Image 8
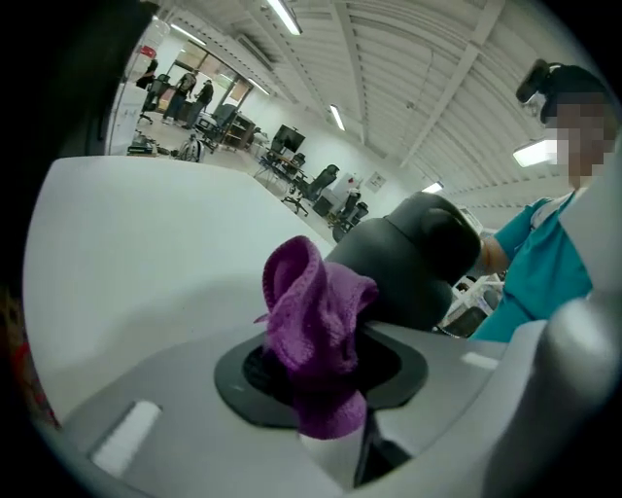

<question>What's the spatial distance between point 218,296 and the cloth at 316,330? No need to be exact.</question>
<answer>around 147 millimetres</answer>
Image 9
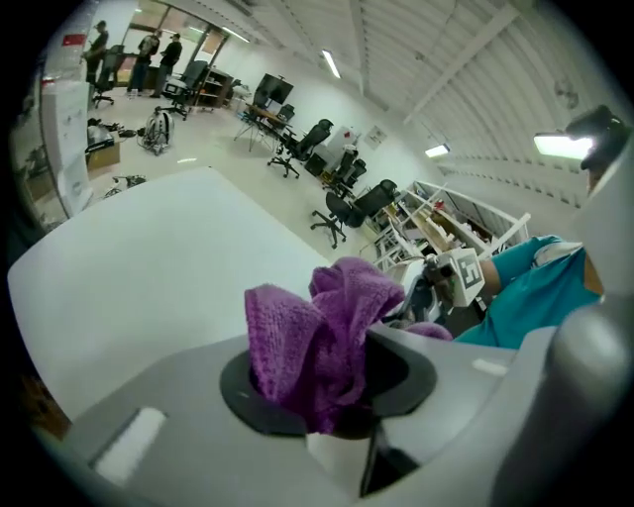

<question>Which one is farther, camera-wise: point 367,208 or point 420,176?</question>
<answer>point 420,176</answer>
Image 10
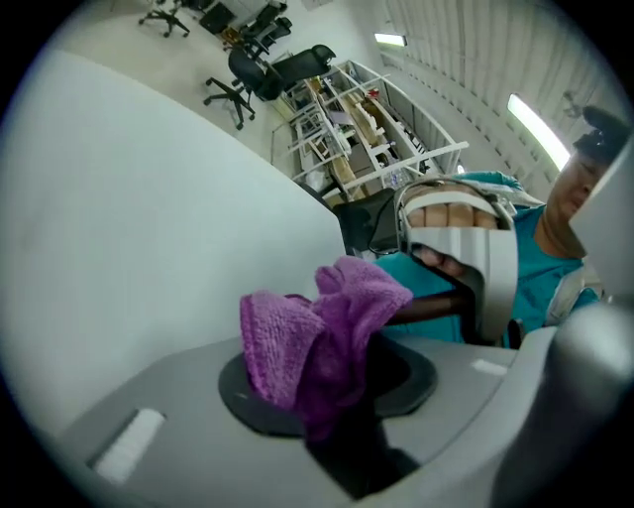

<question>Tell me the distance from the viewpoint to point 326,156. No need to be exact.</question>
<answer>around 1565 millimetres</answer>
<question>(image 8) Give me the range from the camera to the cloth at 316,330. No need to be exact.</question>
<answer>around 66 millimetres</answer>
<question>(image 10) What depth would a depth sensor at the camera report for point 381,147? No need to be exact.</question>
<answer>around 1475 millimetres</answer>
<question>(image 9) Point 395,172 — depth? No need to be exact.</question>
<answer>around 3907 millimetres</answer>
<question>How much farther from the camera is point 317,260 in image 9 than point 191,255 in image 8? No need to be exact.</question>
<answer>295 millimetres</answer>
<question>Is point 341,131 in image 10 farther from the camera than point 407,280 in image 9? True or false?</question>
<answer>true</answer>
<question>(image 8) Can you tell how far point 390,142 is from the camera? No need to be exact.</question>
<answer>around 3301 millimetres</answer>
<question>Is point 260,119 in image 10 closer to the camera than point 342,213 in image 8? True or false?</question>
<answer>true</answer>
